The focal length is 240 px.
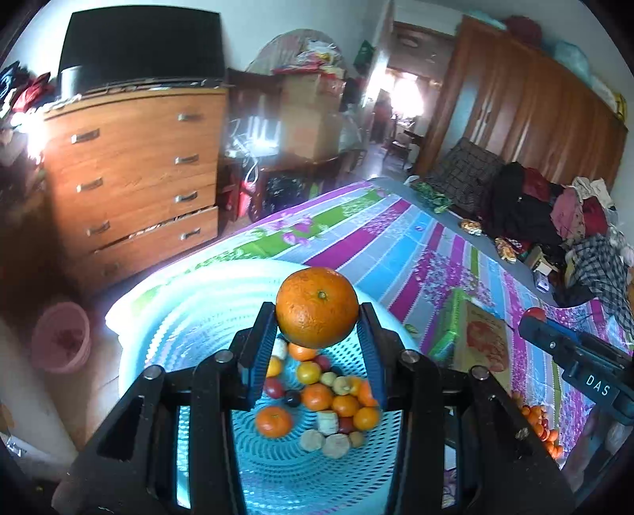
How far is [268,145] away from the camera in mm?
1351

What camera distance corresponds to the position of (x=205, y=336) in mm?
306

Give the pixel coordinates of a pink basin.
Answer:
[60,337]

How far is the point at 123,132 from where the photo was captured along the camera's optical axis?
0.570 m

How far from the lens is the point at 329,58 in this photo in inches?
51.86

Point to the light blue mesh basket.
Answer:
(167,313)

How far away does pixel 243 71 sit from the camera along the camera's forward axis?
113.0 cm

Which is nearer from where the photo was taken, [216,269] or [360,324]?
[360,324]

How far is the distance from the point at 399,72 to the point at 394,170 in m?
2.262

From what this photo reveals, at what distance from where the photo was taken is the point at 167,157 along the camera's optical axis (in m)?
0.788

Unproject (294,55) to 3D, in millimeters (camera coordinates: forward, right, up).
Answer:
(1271, -127, 1362)

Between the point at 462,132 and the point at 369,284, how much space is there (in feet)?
6.252

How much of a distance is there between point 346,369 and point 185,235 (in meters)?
1.011

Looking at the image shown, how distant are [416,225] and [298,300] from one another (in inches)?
35.33

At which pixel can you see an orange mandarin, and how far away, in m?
[317, 306], 0.104 m

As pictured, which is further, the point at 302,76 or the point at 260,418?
the point at 302,76

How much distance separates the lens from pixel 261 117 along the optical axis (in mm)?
1306

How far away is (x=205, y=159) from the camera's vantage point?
94.9 centimetres

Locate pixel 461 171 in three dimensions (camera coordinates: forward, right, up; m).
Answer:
(1.632, 1.203, 0.659)

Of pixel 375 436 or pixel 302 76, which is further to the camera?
pixel 302 76
